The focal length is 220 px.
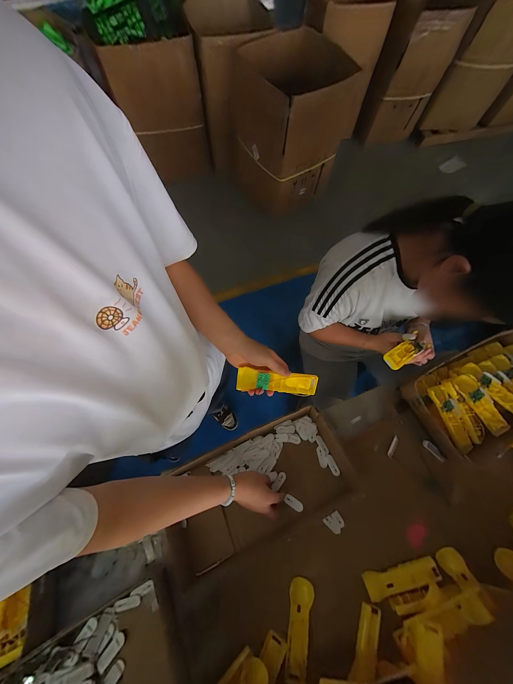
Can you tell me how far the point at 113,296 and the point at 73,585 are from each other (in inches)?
27.30

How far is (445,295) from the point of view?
16.76 inches

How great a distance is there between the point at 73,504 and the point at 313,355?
773 millimetres

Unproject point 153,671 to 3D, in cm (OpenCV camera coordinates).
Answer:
(-18.8, 60.2, 39.6)

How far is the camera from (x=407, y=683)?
35.8 centimetres

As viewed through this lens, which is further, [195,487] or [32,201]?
[195,487]

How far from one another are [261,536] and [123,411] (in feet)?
1.519

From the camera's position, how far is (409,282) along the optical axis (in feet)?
1.726

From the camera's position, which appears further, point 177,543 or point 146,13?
point 146,13

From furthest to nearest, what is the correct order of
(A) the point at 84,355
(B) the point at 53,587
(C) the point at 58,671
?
(B) the point at 53,587 > (C) the point at 58,671 > (A) the point at 84,355

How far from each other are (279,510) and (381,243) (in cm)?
67.3

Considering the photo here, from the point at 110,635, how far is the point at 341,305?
0.839 meters

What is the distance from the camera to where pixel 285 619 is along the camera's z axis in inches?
21.23

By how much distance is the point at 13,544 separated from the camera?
7.77 inches

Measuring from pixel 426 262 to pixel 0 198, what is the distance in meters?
0.606

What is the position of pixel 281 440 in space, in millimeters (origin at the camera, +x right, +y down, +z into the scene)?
(69, 269, 593)

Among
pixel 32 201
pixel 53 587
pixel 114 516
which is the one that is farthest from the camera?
pixel 53 587

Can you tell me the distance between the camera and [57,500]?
24.7 cm

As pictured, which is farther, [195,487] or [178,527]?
[178,527]

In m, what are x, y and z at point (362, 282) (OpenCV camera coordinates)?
(0.244, -0.136, 0.499)

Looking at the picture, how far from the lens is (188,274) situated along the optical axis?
1.290ft

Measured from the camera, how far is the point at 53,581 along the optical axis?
48.5 centimetres

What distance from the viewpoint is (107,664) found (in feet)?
1.304
